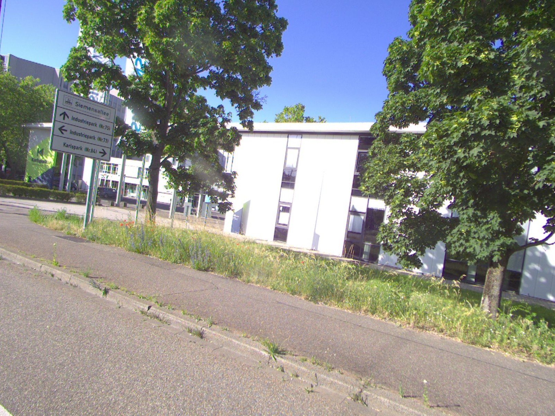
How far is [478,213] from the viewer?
6177 mm

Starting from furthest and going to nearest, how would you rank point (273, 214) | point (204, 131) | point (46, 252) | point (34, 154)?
point (34, 154)
point (273, 214)
point (204, 131)
point (46, 252)

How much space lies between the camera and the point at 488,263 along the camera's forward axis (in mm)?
8297

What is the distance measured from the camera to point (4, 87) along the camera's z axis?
149ft

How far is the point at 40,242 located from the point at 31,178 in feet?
152

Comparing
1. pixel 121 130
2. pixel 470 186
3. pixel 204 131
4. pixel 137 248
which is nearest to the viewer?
pixel 470 186

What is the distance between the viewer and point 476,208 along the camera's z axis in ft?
20.7

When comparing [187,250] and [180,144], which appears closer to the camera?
[187,250]

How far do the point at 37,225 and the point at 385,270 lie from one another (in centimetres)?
1507

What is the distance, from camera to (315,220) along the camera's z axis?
76.3 feet

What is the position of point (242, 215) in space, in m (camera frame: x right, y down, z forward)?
(-2.71, 0.58, 26.46)

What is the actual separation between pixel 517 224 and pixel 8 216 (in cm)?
1757

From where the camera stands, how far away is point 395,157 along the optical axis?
378 inches

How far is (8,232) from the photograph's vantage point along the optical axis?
977 centimetres

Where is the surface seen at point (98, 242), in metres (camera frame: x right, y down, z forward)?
(-5.21, 0.98, 10.06)

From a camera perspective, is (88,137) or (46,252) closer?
(46,252)

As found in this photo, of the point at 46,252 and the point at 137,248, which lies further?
the point at 137,248

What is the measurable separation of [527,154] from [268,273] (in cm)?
540

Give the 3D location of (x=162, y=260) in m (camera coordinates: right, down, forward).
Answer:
(-2.85, 1.26, 8.54)

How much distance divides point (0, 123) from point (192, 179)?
47.9 m

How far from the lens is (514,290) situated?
17155 mm

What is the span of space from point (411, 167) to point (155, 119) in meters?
10.1

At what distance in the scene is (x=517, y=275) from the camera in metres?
17.0
